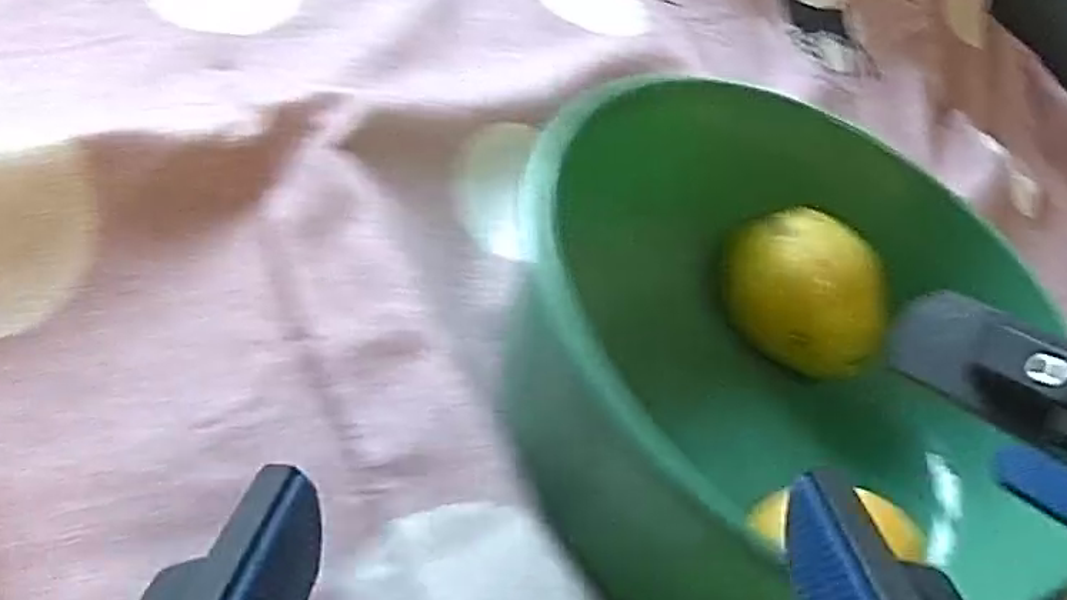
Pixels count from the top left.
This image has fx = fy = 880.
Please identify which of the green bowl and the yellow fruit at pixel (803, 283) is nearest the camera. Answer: the green bowl
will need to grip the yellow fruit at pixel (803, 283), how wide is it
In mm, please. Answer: approx. 59 millimetres
